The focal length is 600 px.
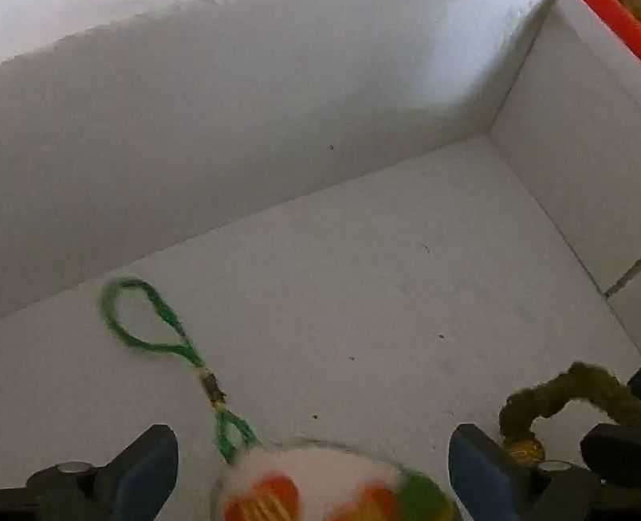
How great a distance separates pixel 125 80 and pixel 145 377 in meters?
0.106

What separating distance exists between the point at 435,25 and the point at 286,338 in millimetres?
129

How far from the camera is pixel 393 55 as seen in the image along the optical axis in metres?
0.207

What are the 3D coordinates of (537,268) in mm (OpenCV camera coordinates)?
(97, 3, 256)

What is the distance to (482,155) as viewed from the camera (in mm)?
284

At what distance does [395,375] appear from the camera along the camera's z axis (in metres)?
0.223

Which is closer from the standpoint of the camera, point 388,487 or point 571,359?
point 388,487

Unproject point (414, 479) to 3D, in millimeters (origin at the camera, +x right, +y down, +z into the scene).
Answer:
(28, 66, 170)

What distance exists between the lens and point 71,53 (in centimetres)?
14.0

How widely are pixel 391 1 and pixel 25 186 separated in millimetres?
130

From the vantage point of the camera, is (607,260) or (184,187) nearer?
(184,187)

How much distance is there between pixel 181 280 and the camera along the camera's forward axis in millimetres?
229

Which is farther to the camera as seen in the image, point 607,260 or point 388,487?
point 607,260

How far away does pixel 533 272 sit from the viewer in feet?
0.838

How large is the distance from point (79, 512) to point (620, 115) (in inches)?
8.69

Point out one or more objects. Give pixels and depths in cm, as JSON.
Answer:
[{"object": "large open white cardboard box", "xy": [178, 114], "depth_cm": 18.0}, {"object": "white plush charm", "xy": [320, 519], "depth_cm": 15.2}]

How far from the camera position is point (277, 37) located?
0.571ft

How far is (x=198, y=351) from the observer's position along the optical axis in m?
0.216
